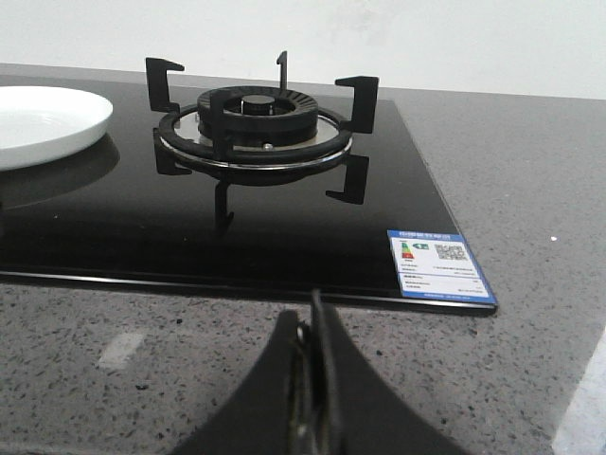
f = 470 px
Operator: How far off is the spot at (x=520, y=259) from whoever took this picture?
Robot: Close to 285 mm.
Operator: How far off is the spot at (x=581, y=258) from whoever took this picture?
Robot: Close to 291 mm.
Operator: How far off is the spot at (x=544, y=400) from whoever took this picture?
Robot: Close to 190 mm.
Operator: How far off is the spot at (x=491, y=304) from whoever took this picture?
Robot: Close to 233 mm.
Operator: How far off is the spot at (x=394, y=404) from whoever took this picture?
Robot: Close to 73 mm.
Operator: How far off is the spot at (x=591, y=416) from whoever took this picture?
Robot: Close to 185 mm.
